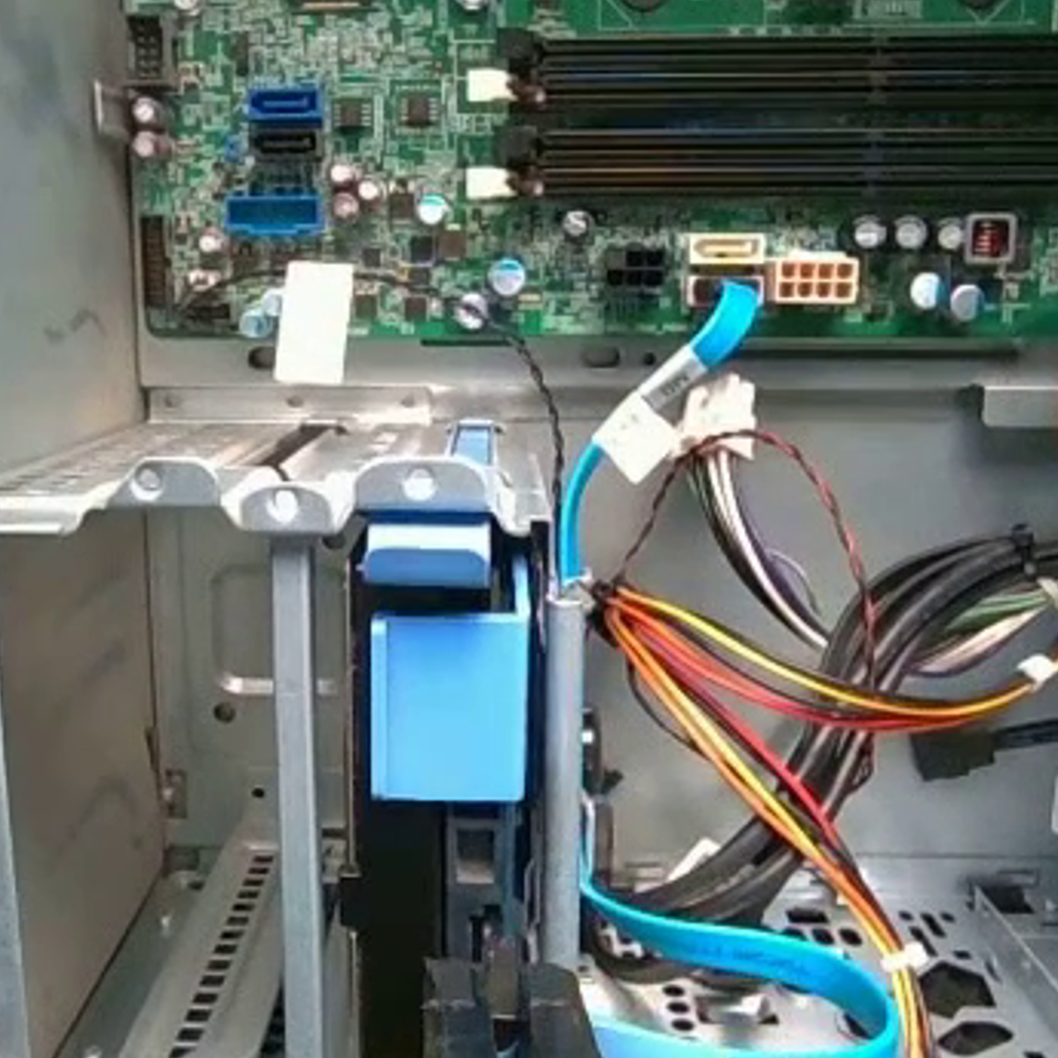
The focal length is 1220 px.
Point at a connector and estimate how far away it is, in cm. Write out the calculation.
Position in the image: (811, 277)
Edge pixels: (768, 279), (860, 279)
Size in the image = 860 - 768 = 92 px
Actual size: about 2.1 cm
Depth = focal length * actual size / size in the image = 1220 * 2.1 / 92 = 27.8 cm
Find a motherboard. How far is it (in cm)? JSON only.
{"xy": [559, 62], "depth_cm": 27.6}
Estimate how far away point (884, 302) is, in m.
0.287
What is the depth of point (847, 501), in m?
0.313
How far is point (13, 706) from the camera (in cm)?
23.2
